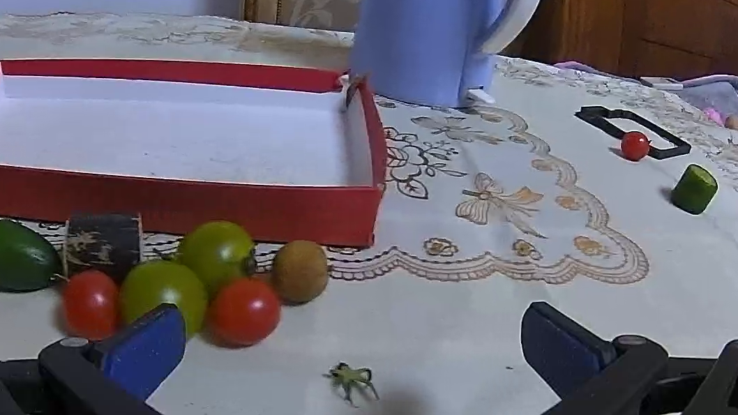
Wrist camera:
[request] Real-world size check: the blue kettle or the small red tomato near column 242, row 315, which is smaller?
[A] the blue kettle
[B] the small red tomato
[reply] B
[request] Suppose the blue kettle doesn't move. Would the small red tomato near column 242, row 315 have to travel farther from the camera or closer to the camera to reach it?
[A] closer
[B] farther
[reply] B
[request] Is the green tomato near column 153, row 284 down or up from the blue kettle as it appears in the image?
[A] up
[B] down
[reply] B
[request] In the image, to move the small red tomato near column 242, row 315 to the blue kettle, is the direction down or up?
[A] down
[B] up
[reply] B
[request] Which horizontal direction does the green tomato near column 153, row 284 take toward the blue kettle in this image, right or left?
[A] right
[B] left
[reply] A
